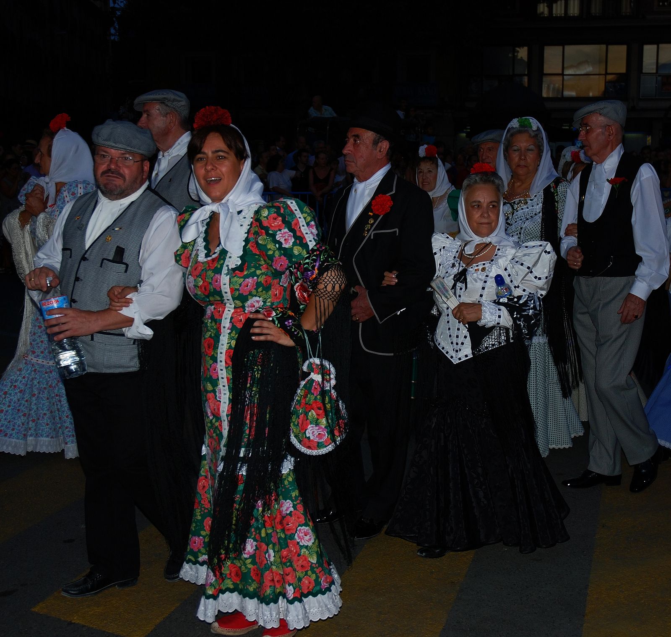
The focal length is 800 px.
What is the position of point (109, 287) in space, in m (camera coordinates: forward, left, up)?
(3.66, 1.04, 0.14)

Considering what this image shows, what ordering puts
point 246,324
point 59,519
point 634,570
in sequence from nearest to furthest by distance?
point 246,324 → point 634,570 → point 59,519

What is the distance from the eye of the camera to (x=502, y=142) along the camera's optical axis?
18.2 feet

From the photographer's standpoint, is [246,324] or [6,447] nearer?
[246,324]

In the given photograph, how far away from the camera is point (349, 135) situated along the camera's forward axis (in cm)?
455

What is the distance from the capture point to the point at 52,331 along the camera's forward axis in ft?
11.4

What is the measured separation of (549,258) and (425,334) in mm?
784

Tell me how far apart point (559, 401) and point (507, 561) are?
5.89 ft

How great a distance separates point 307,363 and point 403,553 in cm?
151

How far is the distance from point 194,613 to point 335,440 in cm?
112

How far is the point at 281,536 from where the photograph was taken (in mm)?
3299

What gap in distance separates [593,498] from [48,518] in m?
3.34

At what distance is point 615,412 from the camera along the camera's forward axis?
16.2 ft

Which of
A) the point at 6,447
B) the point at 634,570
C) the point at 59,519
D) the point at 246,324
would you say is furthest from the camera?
the point at 6,447

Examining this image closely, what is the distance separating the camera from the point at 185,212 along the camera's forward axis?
3684 millimetres

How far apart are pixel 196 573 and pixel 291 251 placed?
1.47 meters

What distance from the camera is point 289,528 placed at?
10.8 ft

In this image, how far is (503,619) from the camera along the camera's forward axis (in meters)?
3.54

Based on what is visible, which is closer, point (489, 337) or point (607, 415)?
point (489, 337)

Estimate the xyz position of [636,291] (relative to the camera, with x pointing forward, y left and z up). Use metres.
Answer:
(4.73, -1.79, 0.16)

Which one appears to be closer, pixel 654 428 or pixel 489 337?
pixel 489 337

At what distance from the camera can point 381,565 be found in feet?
13.5

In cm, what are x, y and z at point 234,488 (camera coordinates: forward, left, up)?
(327, 41, -70)
